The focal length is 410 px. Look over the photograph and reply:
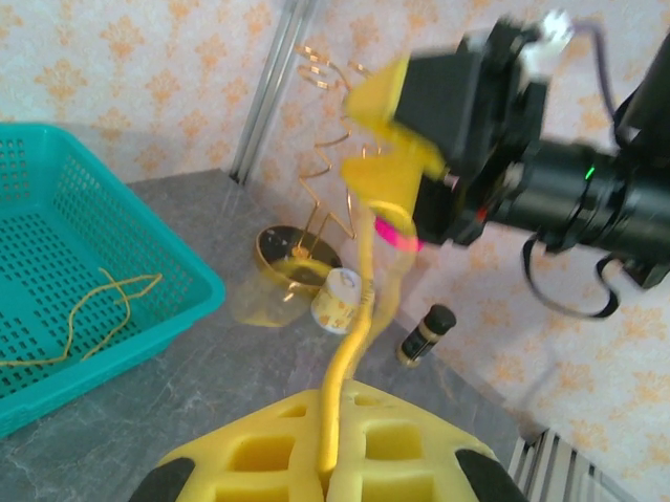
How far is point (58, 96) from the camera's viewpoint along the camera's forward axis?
20.16 inches

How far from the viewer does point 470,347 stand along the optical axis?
68.7 centimetres

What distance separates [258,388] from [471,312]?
369 millimetres

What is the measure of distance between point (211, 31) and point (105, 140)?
22.7cm

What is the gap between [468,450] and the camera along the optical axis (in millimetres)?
63

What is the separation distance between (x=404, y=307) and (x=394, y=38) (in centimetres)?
44.2

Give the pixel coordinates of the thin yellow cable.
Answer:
(351, 351)

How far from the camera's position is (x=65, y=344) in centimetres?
41.7

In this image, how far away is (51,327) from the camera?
0.424 meters

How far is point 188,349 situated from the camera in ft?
1.571

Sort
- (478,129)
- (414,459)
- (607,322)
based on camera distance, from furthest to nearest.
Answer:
(607,322) → (478,129) → (414,459)

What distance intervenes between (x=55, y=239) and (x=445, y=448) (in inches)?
22.93

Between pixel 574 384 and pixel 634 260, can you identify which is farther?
pixel 574 384

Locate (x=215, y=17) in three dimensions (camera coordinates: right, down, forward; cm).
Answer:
(-17.7, -34.7, 60.6)

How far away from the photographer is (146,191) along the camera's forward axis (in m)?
0.670

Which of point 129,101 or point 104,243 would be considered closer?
point 104,243

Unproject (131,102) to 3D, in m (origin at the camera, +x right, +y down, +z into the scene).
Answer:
(-0.296, -0.217, 0.593)

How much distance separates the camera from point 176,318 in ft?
1.236
